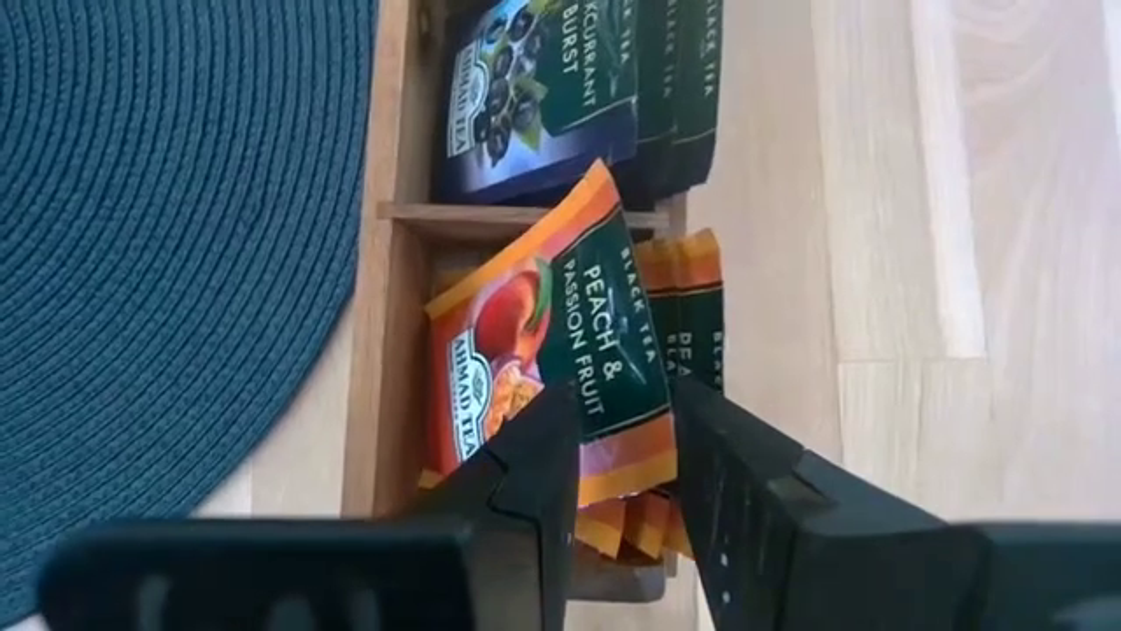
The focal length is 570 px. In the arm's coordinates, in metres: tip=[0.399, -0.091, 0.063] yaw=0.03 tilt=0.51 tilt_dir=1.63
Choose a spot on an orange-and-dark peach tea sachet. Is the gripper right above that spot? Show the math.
Orange-and-dark peach tea sachet: at (552, 333)
Going straight down, the gripper lands at: (614, 409)
Error right in the image ≈ -0.012 m
Error up in the image ≈ 0.015 m
Image right, in the arm's axes = (cos(yaw), sin(yaw)) = (cos(0.03), sin(0.03)) = (1.000, 0.030)
Image up, in the arm's axes = (-sin(yaw), cos(yaw)) = (-0.030, 1.000)
Move = error right × image right + error up × image up = -0.012 × (1.000, 0.030) + 0.015 × (-0.030, 1.000) = (-0.012, 0.015) m
New position = tip + move = (0.399, -0.091) + (-0.012, 0.015) = (0.387, -0.076) m
Length of the move = √((-0.012)² + 0.015²) = 0.019 m
Lined up (within 0.02 m)? 0.019 < 0.02, so yes
